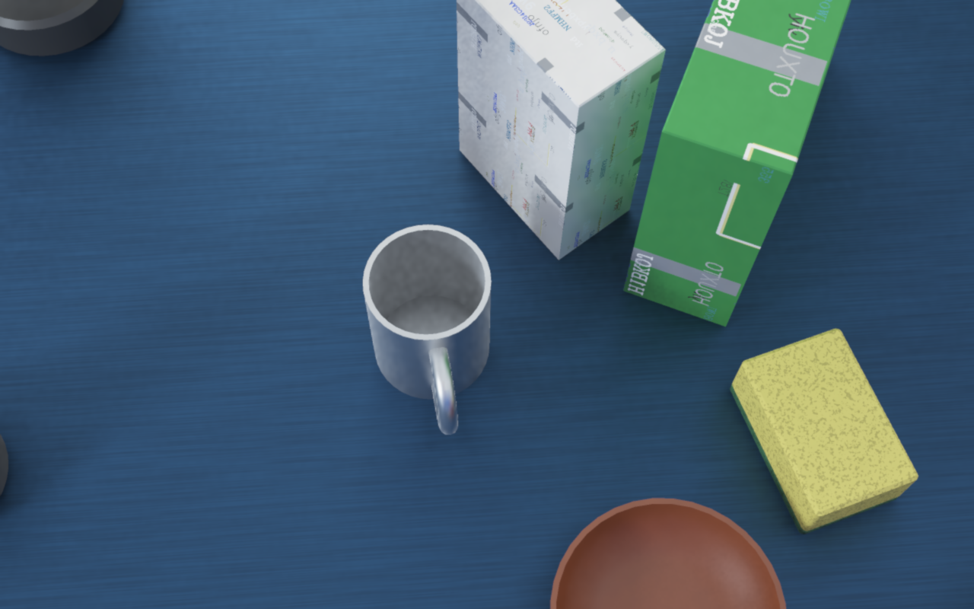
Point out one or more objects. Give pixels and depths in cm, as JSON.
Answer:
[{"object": "sponge", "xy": [821, 431], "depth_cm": 67.9}]

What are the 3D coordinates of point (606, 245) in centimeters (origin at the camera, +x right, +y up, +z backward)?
(7.2, 3.6, -77.0)

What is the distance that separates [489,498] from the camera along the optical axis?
27.64 inches

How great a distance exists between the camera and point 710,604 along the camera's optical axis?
26.54 inches

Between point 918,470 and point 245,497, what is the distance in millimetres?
376

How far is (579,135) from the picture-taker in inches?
25.32

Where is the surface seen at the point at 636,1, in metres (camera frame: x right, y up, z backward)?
(0.100, 0.202, -0.848)

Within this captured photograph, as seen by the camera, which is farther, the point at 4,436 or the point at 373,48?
the point at 373,48

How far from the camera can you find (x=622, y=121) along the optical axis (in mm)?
666

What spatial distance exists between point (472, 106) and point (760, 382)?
0.744 feet

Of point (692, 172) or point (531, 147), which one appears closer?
point (692, 172)

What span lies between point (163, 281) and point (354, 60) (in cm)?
19.3

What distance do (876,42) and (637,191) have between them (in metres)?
0.199

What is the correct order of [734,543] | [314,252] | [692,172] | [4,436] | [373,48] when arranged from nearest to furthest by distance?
[692,172]
[734,543]
[4,436]
[314,252]
[373,48]

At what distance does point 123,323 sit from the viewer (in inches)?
29.32

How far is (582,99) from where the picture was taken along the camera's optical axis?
0.618 meters

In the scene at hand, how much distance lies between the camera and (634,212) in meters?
0.780

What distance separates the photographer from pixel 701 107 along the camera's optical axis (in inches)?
23.78
